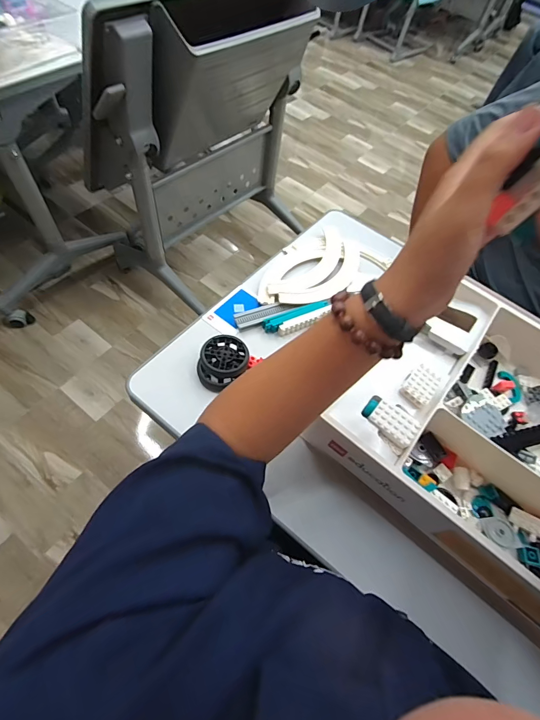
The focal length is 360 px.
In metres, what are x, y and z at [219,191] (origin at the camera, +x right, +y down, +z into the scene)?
(-0.182, -0.603, 1.272)

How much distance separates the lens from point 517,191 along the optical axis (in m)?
0.198

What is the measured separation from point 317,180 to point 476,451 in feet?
5.833

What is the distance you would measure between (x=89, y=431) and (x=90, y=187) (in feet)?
2.250

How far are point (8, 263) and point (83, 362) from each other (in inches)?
22.56

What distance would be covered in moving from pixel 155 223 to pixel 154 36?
43.7 cm

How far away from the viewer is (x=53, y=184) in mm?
1584

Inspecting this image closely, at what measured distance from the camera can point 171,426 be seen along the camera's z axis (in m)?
0.417

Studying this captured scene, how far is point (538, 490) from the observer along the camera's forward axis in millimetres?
366

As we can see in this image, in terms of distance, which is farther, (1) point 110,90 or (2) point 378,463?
(1) point 110,90

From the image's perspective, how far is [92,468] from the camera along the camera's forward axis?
98.2 centimetres

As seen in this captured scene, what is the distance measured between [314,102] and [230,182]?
5.306 feet

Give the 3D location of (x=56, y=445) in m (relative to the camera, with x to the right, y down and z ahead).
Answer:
(-0.595, 0.240, 0.996)

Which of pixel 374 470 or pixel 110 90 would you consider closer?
pixel 374 470

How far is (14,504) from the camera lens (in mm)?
919

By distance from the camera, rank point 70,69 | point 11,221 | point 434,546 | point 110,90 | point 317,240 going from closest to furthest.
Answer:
point 434,546, point 317,240, point 110,90, point 70,69, point 11,221

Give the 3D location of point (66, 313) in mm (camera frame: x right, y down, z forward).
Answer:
(-703, -162, 1232)

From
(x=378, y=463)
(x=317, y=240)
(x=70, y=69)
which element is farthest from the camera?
(x=70, y=69)

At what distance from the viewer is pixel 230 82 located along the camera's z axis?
1284mm

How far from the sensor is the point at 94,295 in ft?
4.206

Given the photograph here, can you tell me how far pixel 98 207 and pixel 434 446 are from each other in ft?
5.274

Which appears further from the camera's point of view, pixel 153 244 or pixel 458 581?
pixel 153 244

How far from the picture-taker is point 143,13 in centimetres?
63.2
